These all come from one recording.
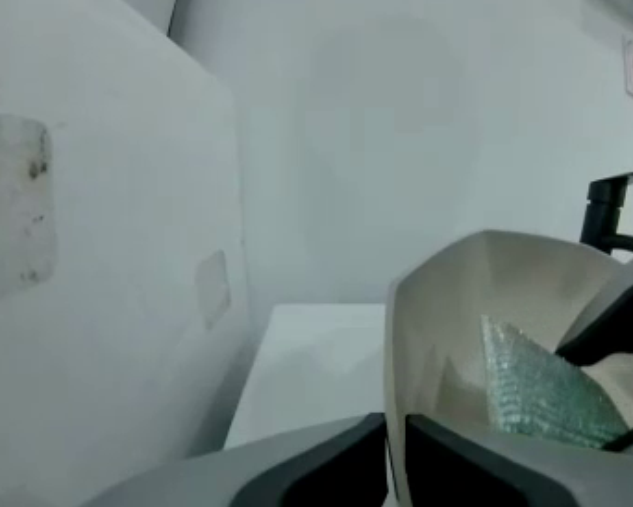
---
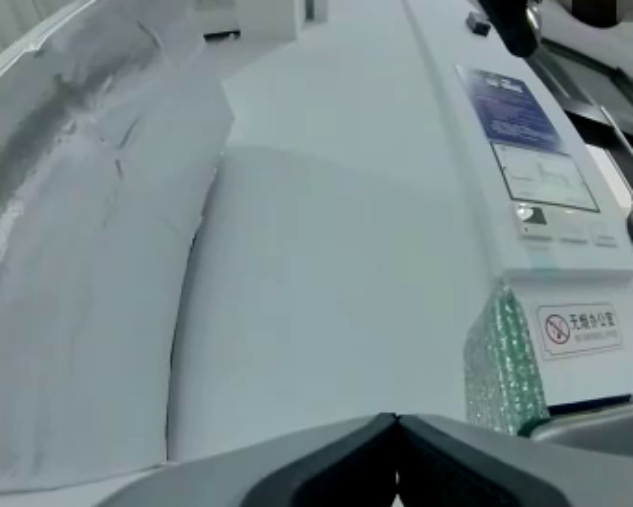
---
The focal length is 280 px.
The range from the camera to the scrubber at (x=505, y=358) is 9.7 centimeters.
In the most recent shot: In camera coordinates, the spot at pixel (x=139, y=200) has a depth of 35.4 centimeters.
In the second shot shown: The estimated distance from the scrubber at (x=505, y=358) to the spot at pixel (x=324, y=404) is 36.1 centimeters.
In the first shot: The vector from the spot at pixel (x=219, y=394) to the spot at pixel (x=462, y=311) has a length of 22.1 centimeters.
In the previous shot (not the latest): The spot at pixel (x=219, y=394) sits 23.8 centimeters from the camera.
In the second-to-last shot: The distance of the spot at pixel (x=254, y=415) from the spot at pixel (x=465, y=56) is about 42.8 centimeters.
